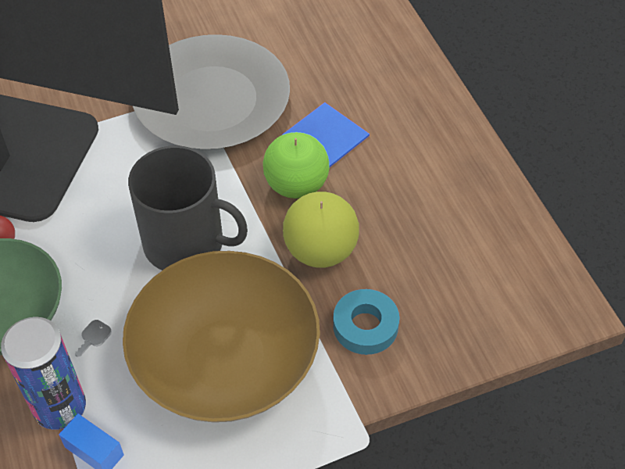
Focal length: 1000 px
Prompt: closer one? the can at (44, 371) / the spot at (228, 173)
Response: The can at (44, 371).

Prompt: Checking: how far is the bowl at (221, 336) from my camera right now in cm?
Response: 104.6 cm.

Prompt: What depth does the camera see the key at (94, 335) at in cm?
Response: 104.7 cm.

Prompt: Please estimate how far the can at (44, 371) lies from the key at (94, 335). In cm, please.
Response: 15.5 cm.

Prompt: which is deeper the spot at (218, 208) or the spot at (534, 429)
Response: The spot at (534, 429).

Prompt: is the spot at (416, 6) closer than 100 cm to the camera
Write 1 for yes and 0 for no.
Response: 0

